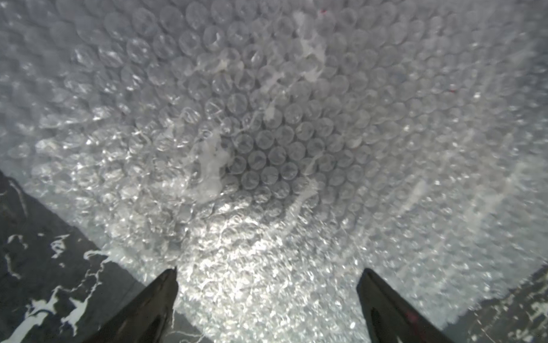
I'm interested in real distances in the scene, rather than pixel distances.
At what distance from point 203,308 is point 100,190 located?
0.279 ft

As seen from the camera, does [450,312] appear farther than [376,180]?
Yes

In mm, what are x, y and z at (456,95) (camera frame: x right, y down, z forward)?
(105, -41, 117)

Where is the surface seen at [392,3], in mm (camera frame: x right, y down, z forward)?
(59, -79, 100)

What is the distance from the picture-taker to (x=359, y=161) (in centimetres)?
11.9

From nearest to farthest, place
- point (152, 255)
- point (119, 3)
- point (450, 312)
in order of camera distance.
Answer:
point (119, 3) < point (152, 255) < point (450, 312)

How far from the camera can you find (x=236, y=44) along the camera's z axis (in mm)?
93

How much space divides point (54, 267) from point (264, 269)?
0.362ft

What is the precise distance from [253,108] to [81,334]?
0.152 metres

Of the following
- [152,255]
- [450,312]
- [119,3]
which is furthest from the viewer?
[450,312]

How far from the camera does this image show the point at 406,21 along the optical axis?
0.103 metres

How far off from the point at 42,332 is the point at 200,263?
90 mm

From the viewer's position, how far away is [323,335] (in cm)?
14.4

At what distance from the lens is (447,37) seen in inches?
4.28

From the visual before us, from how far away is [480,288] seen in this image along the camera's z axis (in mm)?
162

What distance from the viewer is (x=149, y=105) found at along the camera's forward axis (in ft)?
0.303

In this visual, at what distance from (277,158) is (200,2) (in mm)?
76

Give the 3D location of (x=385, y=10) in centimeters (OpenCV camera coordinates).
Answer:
(5.6, -7.6, 10.0)

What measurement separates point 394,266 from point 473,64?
0.124m

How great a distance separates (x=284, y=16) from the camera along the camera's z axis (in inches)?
3.67

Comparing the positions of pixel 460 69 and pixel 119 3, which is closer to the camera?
pixel 119 3

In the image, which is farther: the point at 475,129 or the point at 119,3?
the point at 475,129

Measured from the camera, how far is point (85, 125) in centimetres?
9.0
